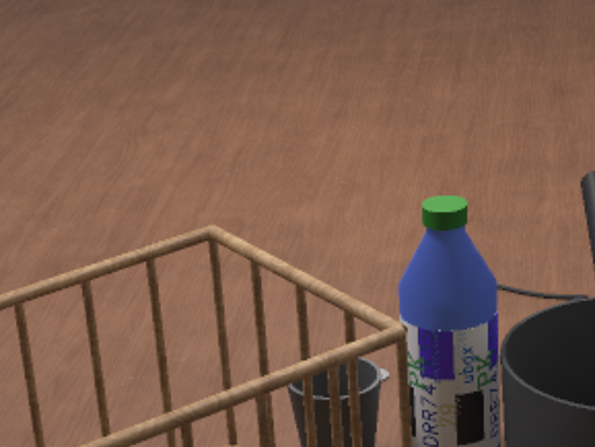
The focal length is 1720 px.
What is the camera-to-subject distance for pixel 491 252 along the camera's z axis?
155.6 centimetres

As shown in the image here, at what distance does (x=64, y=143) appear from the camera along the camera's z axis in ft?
6.26

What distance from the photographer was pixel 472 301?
115.5 cm

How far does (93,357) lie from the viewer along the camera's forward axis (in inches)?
45.42
